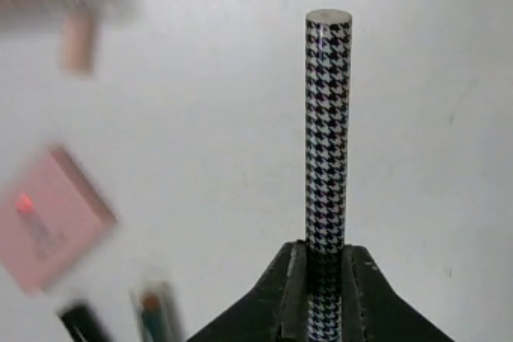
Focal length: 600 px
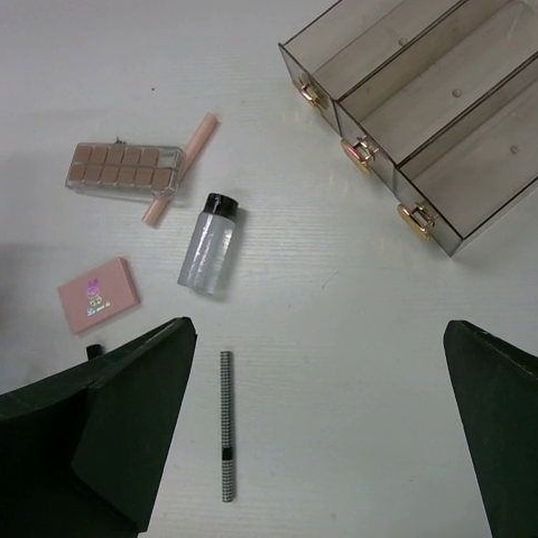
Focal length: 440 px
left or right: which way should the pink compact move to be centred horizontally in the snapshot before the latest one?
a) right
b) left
a
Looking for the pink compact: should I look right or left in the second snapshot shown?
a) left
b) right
a
